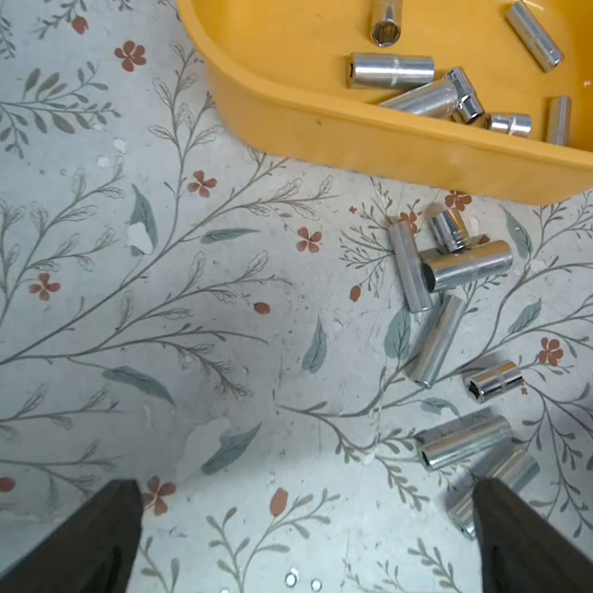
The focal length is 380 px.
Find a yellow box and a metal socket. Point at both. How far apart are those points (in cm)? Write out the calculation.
Yellow box: pixel (274, 5), depth ≈ 22.4 cm
Metal socket: pixel (528, 28), depth ≈ 24.1 cm
Gap across the image ≈ 15.8 cm
Depth gap = 24.1 - 22.4 = 1.7 cm
Straight-line distance = sqrt(gap across the image^2 + depth gap^2) = sqrt(15.8^2 + 1.7^2) = 15.9 cm
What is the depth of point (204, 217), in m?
0.196
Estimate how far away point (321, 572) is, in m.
0.171
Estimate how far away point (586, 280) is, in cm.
22.4
